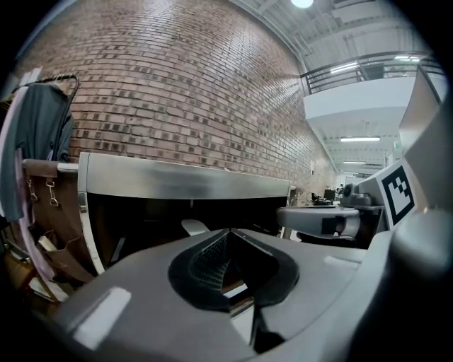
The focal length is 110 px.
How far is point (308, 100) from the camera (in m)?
1.761
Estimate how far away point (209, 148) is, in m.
0.794
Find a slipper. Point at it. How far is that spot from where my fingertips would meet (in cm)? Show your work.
Where the fingertips would meet: at (234, 226), depth: about 11.0 cm
Slipper: at (194, 227), depth: about 47.9 cm
Ahead = object depth - fingertip depth = 47.9 - 11.0 = 36.9 cm
Right of the fingertips: about -16.7 cm
Down from the fingertips: about 18.8 cm
Straight-line distance = sqrt(ahead^2 + right^2 + down^2) = sqrt(36.9^2 + (-16.7)^2 + 18.8^2) = 44.7 cm
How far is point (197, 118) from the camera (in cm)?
72.4
